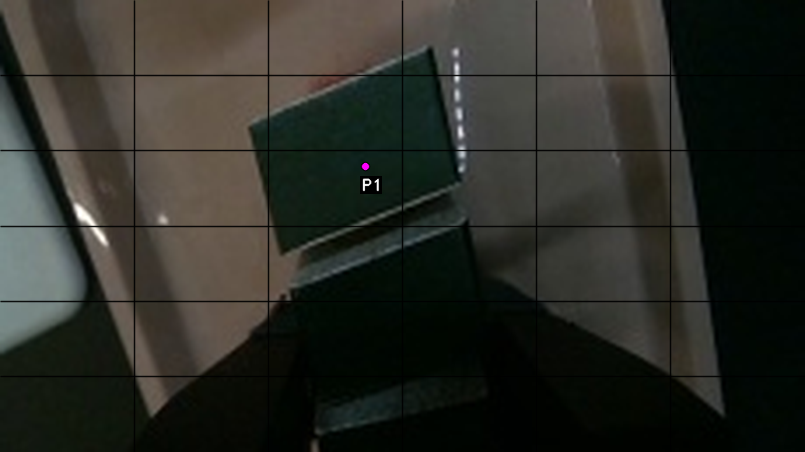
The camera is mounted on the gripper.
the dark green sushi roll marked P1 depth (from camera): 0.098m
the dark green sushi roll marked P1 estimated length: 0.034m
